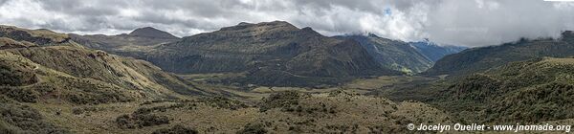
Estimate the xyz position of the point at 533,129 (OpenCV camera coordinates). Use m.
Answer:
(31.50, 8.01, 66.69)

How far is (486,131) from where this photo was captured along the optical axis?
236ft

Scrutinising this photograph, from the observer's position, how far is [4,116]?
77.8 meters

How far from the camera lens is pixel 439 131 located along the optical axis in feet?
248

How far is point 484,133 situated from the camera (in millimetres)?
69000

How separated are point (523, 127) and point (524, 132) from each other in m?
4.55

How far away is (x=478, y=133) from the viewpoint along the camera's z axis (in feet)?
229

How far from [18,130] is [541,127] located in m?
68.7

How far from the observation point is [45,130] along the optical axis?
7750 centimetres

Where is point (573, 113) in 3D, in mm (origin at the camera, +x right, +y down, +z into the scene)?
(43366, 7022, 78938)

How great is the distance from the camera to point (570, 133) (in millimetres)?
59938

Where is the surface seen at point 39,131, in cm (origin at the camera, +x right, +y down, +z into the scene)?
(-3598, 939, 7588)

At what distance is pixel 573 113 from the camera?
7894 centimetres

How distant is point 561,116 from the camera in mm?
79875
